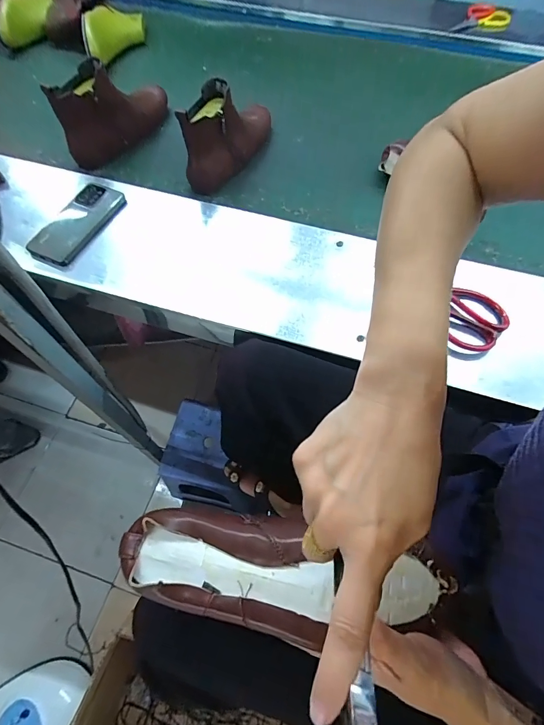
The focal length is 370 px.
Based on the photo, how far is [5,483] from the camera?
1109 millimetres

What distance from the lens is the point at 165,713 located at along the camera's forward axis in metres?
0.93

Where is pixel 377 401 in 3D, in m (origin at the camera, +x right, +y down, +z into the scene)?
(0.059, 0.022, 0.204)

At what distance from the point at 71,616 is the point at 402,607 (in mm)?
1140

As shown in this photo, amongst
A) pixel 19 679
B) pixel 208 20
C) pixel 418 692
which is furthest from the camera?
pixel 208 20

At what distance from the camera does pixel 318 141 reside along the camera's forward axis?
1208 mm

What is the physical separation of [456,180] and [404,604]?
306 millimetres

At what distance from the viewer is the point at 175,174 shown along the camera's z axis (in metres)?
0.80

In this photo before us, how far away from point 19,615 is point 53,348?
101.4cm

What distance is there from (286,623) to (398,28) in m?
1.29

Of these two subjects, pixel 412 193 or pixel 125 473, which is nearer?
pixel 412 193

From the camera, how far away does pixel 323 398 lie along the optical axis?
0.52 metres

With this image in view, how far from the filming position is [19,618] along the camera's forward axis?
1024 mm

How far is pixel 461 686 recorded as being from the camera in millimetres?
244

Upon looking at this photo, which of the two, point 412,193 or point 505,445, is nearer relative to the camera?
point 412,193

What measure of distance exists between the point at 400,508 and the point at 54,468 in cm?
122.1

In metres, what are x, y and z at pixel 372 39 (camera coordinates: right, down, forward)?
(0.269, -0.860, 0.971)

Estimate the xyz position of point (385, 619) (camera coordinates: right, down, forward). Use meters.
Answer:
(0.083, 0.189, 0.269)

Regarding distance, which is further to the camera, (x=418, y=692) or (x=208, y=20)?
(x=208, y=20)

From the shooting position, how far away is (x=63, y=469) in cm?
113.8

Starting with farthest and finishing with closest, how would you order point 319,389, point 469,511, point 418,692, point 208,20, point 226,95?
1. point 208,20
2. point 226,95
3. point 319,389
4. point 469,511
5. point 418,692

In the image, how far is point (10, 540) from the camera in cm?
110.5

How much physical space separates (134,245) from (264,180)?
11.16 inches
